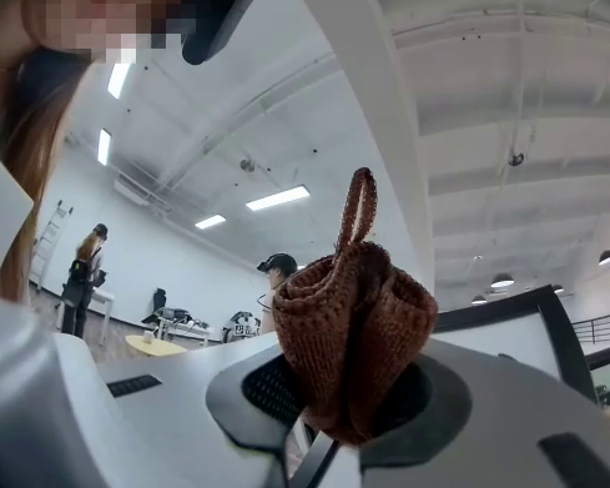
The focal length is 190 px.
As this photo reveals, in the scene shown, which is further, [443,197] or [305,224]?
[305,224]

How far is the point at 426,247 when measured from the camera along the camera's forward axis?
1933mm

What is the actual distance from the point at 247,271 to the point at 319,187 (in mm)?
4889

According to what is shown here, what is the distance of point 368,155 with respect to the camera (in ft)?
9.416

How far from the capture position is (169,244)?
5.396m

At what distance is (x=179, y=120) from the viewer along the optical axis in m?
2.588

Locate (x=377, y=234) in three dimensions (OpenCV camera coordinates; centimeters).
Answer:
(201.3, -27.1, 501.7)

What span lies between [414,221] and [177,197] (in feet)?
19.505

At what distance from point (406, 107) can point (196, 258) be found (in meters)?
6.767

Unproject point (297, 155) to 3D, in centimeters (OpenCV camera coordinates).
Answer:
(-16.7, -157.5, 320.4)

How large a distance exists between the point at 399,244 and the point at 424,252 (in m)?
3.400

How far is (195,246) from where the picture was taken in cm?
600.1

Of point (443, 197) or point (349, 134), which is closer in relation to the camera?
point (349, 134)

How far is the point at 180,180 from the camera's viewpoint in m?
4.078

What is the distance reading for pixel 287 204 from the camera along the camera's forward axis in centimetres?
460.3

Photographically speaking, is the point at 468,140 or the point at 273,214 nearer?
the point at 468,140

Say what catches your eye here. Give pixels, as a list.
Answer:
- cloth (353, 323)

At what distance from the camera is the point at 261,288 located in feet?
25.362
